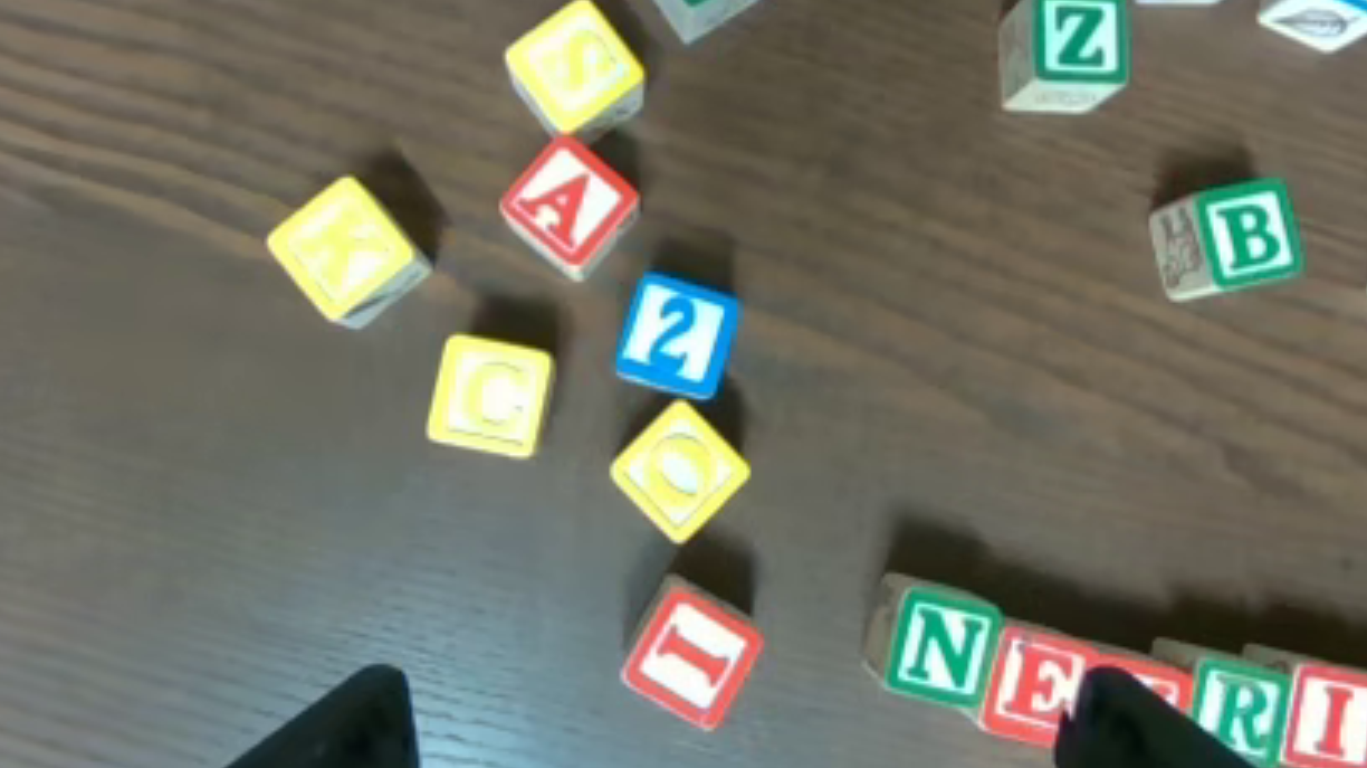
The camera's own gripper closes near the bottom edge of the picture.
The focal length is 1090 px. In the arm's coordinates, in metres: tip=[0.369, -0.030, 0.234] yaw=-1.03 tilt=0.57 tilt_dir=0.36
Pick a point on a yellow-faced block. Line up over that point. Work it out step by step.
Yellow-faced block: pixel (681, 474)
Going straight down, the gripper lands at: (635, 537)
Offset right in the image ≈ 0.012 m
Offset up in the image ≈ 0.020 m
Image right, in the arm's axes = (cos(yaw), sin(yaw)) = (cos(-1.03), sin(-1.03)) = (0.515, -0.857)
Image up, in the arm's axes = (-sin(yaw), cos(yaw)) = (0.857, 0.515)
Move = offset right × image right + offset up × image up = 0.012 × (0.515, -0.857) + 0.020 × (0.857, 0.515) = (0.023, 0.000) m
Goal = tip + move = (0.369, -0.030) + (0.023, 0.000) = (0.392, -0.030) m
Length of the move = √(0.023² + 0.000²) = 0.023 m
Lined up already (within 0.02 m)? 0.023 ≥ 0.02, so no
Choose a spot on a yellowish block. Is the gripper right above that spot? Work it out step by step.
Yellowish block: pixel (571, 62)
Going straight down, the gripper lands at: (635, 537)
Offset right in the image ≈ -0.022 m
Offset up in the image ≈ 0.137 m
Image right, in the arm's axes = (cos(yaw), sin(yaw)) = (cos(-1.03), sin(-1.03)) = (0.515, -0.857)
Image up, in the arm's axes = (-sin(yaw), cos(yaw)) = (0.857, 0.515)
Move = offset right × image right + offset up × image up = -0.022 × (0.515, -0.857) + 0.137 × (0.857, 0.515) = (0.106, 0.089) m
Goal = tip + move = (0.369, -0.030) + (0.106, 0.089) = (0.475, 0.059) m
Length of the move = √(0.106² + 0.089²) = 0.138 m
Lined up (within 0.02 m)? 0.138 ≥ 0.02, so no
